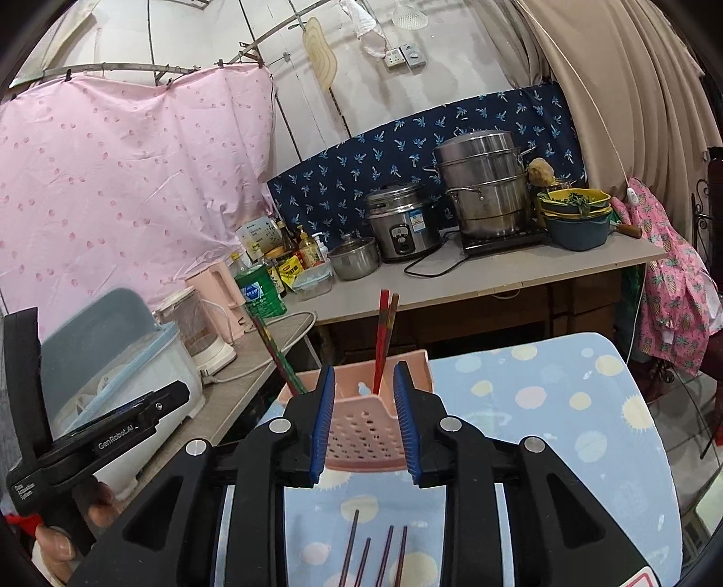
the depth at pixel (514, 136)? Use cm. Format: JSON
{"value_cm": 86.5}
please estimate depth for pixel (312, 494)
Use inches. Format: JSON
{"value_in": 12.9}
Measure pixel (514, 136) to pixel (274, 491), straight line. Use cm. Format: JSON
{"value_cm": 125.8}
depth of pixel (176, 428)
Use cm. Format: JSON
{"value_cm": 46.1}
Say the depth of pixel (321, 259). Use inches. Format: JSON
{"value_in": 47.1}
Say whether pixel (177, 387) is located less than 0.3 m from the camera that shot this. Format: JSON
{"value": true}
